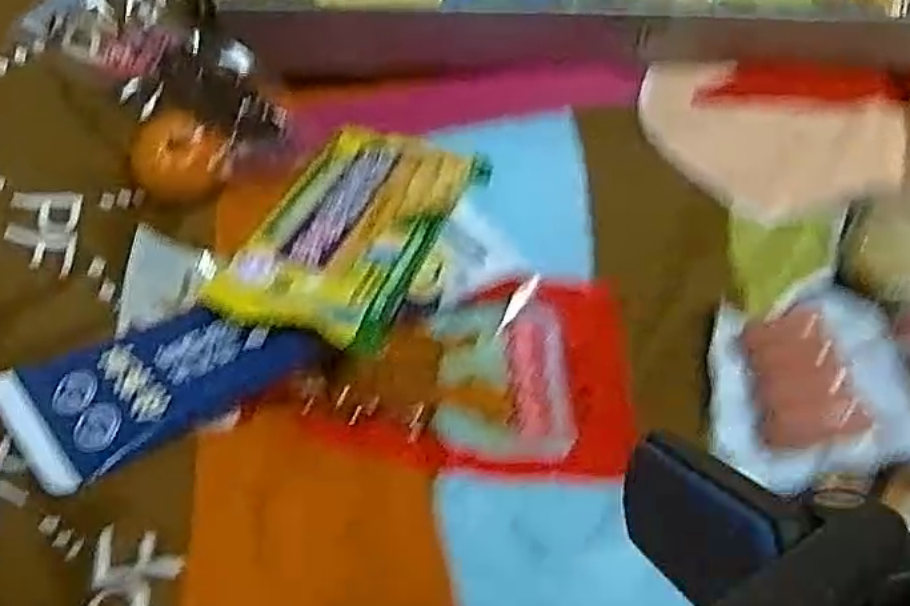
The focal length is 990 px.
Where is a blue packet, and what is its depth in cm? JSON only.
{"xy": [99, 405], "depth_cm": 26.5}
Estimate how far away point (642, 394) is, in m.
0.30
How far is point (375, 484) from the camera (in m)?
0.27
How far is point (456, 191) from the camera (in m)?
0.33
